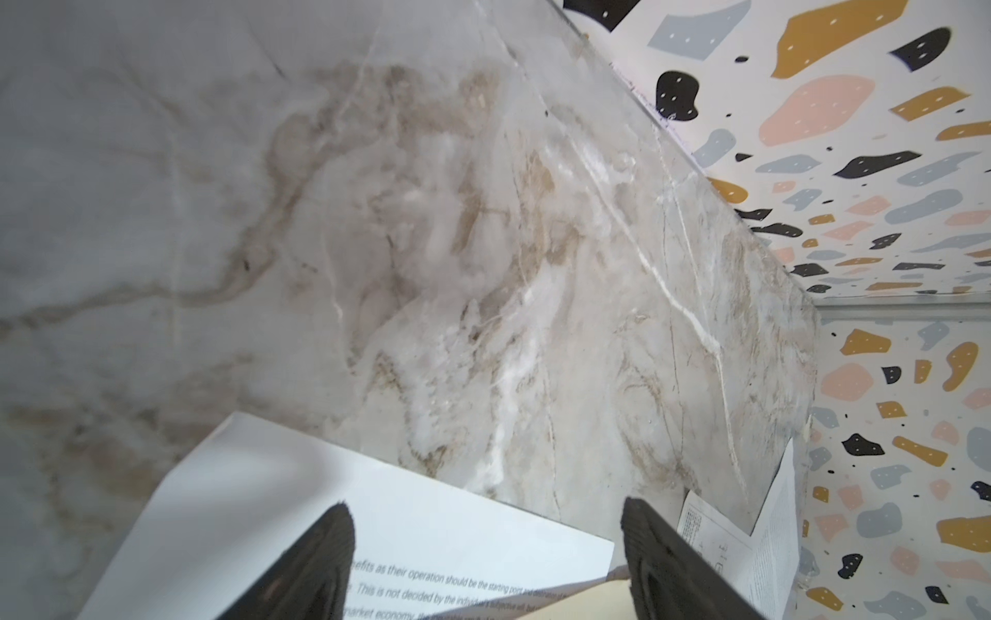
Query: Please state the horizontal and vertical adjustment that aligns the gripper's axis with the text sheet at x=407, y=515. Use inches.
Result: Left by 1.1 in / down by 0.9 in.
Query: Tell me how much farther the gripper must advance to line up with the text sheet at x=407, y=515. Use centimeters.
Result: 2.0 cm.
